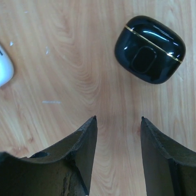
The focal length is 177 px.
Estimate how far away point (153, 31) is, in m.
0.129
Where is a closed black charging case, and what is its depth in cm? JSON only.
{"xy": [150, 49], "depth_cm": 13.2}
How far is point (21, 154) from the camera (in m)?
0.236
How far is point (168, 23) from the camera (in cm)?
14.5
